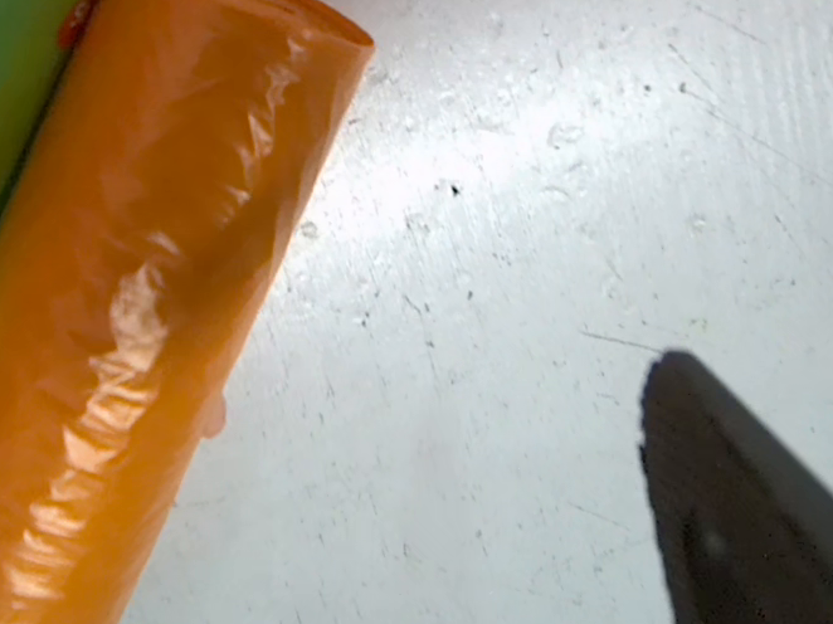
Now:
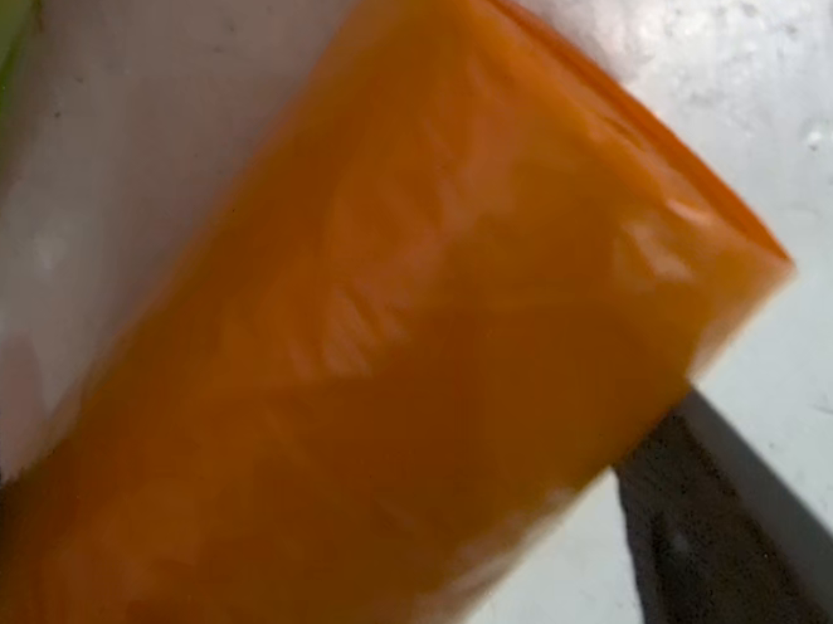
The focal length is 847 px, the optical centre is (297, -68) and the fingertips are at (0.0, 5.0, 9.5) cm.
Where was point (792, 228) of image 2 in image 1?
[550, 203]
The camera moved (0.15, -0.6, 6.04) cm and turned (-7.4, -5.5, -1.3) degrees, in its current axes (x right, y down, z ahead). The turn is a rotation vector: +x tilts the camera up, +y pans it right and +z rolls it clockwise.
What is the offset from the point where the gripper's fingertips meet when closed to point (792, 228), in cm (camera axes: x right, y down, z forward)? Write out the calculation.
Same point in image 1: (550, 203)
Lens distortion: small
With the camera's turn undone = (550, 203) rotated by (7.4, 5.5, 1.3) degrees = (626, 100)
Disparity in x = 626 − 792 = -166 px
Pixels from centre = 626 − 297 = 329 px
Depth = (focal length × move right − pixels from centre × move ahead) / disparity = (847 × 0.15 − 329 × 6.04) / (-166) = (127.05 − 1987.16) / (-166) = -1860.11 / (-166) = 11.2 cm
Right of the camera ≈ 6.5 cm
Down from the camera ≈ 3.7 cm
From the fingertips = (right, down, depth) − fingertips = (6.5, 3.7, 11.2) − (0.0, 5.0, 9.5) = (6.5, -1.3, 1.7) cm
Would closing now pinch that exact spot? no
